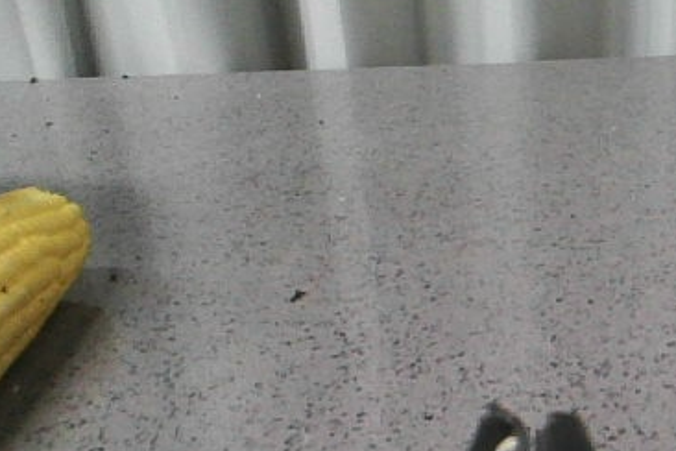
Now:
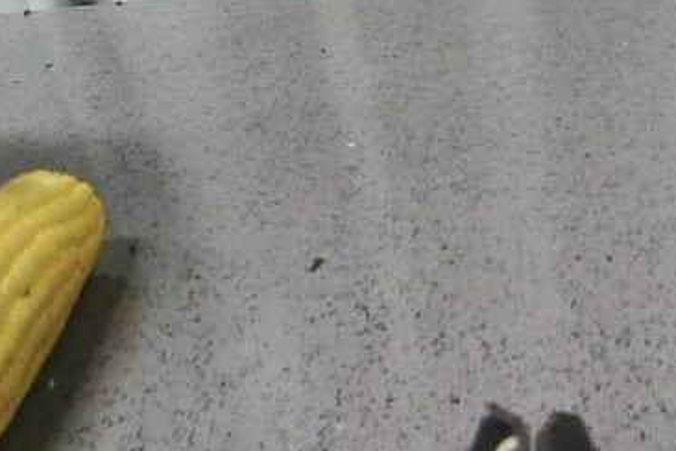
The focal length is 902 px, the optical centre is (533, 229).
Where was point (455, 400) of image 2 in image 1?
[428, 417]
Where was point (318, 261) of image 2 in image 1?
[299, 293]
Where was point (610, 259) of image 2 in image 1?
[591, 302]
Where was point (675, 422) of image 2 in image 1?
[651, 443]
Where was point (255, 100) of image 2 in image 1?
[250, 159]
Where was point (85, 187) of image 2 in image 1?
[75, 208]
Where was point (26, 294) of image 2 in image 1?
[3, 291]
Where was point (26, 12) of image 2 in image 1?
[33, 79]
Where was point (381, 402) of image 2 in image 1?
[352, 415]
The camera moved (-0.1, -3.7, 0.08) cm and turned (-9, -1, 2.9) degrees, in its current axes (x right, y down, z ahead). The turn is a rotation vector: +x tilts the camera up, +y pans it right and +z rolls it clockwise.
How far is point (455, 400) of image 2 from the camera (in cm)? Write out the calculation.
In image 1: (428, 417)
Lens distortion: small
With the camera's turn undone = (428, 417) rotated by (9, 1, -2.9) degrees = (452, 277)
Disparity in y = 277 - 400 = -123 px
Pixels from centre = 277 - 229 = 48 px
Depth = (focal length * move down - pixels from centre * move ahead) / disparity = (902 * (-3.7) - 48 * 0.08) / (-123) = (-3337.4 - 3.84) / (-123) = -3341.24 / (-123) = 27.2 cm
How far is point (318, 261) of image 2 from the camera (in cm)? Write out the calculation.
In image 1: (299, 293)
Lens distortion: small
With the camera's turn undone = (299, 293) rotated by (9, 1, -2.9) degrees = (316, 162)
Disparity in y = 162 - 261 = -99 px
Pixels from centre = 162 - 229 = -67 px
Depth = (focal length * move down - pixels from centre * move ahead) / disparity = (902 * (-3.7) - (-67) * 0.08) / (-99) = (-3337.4 - (-5.36)) / (-99) = -3332.04 / (-99) = 33.7 cm
